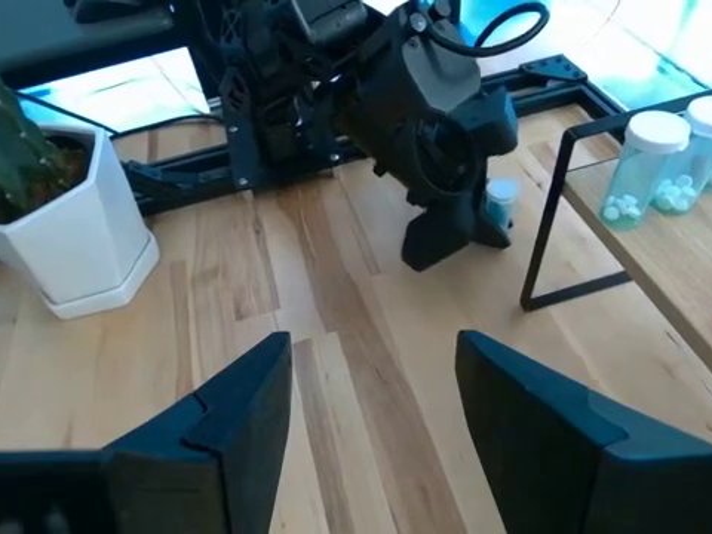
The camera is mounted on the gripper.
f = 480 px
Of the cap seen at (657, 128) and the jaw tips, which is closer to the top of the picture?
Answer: The cap seen at (657, 128)
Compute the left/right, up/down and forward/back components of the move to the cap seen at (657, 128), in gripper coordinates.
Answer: 146 millimetres right, then 38 millimetres up, then 145 millimetres forward
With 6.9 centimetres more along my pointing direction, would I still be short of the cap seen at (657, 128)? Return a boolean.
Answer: True
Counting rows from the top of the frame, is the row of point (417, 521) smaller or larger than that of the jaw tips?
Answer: Larger
